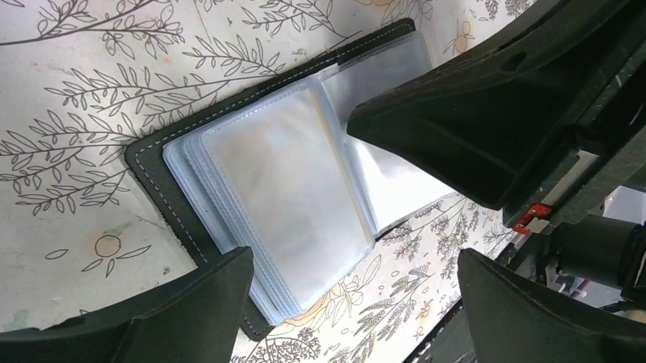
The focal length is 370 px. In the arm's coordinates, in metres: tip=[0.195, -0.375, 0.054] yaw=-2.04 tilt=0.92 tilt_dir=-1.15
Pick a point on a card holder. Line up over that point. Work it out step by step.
Card holder: pixel (145, 161)
Where the gripper would land: (311, 235)
Offset right in the image ≈ -0.064 m
Offset up in the image ≈ 0.038 m
Image right, in the arm's axes = (cos(yaw), sin(yaw)) = (cos(-2.04), sin(-2.04)) = (-0.452, -0.892)
Image up, in the arm's axes = (-sin(yaw), cos(yaw)) = (0.892, -0.452)
Move = offset right × image right + offset up × image up = -0.064 × (-0.452, -0.892) + 0.038 × (0.892, -0.452) = (0.063, 0.040) m
New position = tip + move = (0.195, -0.375) + (0.063, 0.040) = (0.258, -0.335) m
Length of the move = √(0.063² + 0.040²) = 0.075 m
Lined up to begin with (within 0.02 m)? 0.075 ≥ 0.02, so no
